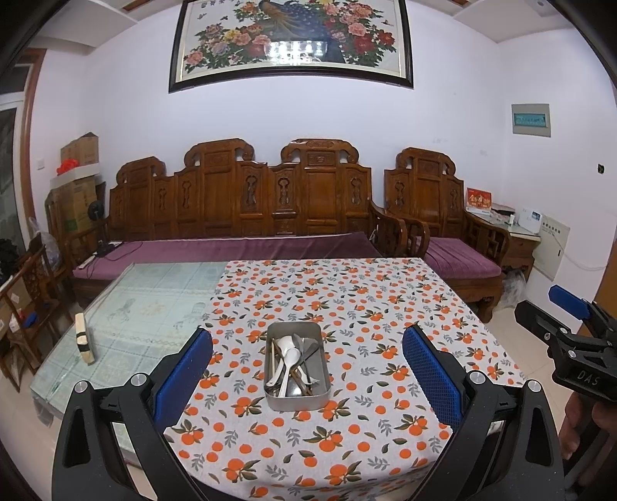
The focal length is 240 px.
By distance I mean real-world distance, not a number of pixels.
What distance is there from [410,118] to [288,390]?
1803mm

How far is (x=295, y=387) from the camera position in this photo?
427mm

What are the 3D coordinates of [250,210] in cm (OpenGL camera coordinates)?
(-38.5, 34.6, -153.5)

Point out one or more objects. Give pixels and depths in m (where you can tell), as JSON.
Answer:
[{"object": "bare glass tabletop", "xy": [154, 305]}, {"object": "dark band", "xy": [83, 347]}, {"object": "orange-print tablecloth", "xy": [386, 320], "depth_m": 0.626}, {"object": "rectangular stainless-steel tin", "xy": [297, 366], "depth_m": 0.472}]

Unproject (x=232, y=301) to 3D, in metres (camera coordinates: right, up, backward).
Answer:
(-0.235, -0.121, -0.704)

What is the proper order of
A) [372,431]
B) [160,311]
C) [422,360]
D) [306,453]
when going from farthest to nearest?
1. [160,311]
2. [372,431]
3. [306,453]
4. [422,360]

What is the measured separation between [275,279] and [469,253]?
1250mm

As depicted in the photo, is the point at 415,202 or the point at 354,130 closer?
the point at 354,130

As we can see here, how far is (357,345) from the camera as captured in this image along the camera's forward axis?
1.786 ft

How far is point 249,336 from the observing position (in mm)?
569

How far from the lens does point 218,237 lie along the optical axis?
1.55 metres

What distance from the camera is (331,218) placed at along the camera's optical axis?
1.56m

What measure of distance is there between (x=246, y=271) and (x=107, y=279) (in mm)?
921

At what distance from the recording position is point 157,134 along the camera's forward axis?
1344mm

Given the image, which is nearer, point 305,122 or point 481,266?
point 481,266

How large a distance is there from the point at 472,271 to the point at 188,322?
1.35 metres

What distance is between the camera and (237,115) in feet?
4.45

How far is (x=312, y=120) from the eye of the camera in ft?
4.59
